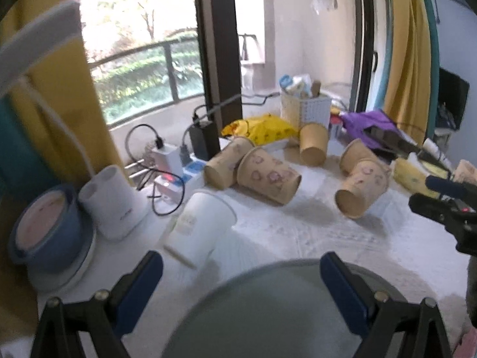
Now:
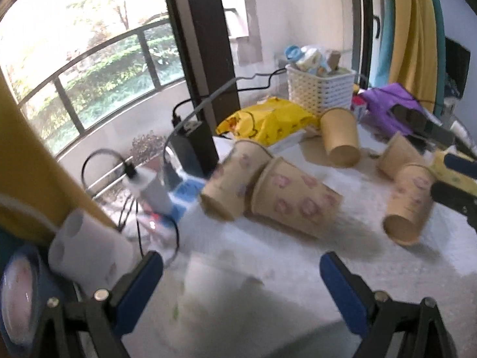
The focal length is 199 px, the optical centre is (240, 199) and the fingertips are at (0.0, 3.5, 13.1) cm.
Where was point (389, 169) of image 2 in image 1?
[347, 165]
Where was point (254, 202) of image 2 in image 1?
[238, 173]
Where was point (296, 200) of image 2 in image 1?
[266, 172]
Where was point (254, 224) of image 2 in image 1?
[238, 194]
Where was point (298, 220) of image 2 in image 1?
[267, 186]
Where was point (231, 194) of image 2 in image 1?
[224, 167]
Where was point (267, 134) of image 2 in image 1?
[256, 136]
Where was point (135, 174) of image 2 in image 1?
[162, 146]
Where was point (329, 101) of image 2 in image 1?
[308, 118]
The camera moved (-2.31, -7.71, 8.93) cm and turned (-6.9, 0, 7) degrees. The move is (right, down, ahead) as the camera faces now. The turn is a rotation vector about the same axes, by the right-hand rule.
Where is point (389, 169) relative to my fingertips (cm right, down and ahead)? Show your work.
Match in image 1: (347, 165)
Lens distortion: too large to triangulate
Depth ≈ 21.6 cm
Right of the camera ≈ 20.5 cm
Down from the camera ≈ -4.2 cm
Offset = (right, down, depth) - fingertips = (20.5, -4.2, 21.6) - (0.0, 3.5, 13.1) = (20.5, -7.7, 8.5) cm
Between the fingers? no
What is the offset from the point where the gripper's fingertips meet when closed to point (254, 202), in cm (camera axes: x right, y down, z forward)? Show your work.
Match in image 1: (238, 173)
Lens distortion: small
With the camera's turn undone = (238, 173) rotated by (6.9, 0, -7) degrees = (233, 149)
Disparity in y = 149 - 202 = -53 px
Pixels from centre = 149 - 199 = -50 px
Depth = (focal length * move down - pixels from centre * move ahead) / disparity = (199 * (-7.71) - (-50) * 8.93) / (-53) = (-1534.29 - (-446.5)) / (-53) = -1087.79 / (-53) = 20.5 cm
Right of the camera = (x - centre x) * depth / focal length = (254 - 240) * 20.5 / 199 = 1.4 cm
Down from the camera = (y - centre y) * depth / focal length = (202 - 199) * 20.5 / 199 = 0.3 cm
Offset = (right, down, depth) - fingertips = (1.4, 0.3, 20.5) - (0.0, 3.5, 13.1) = (1.4, -3.2, 7.4) cm
Between the fingers? no
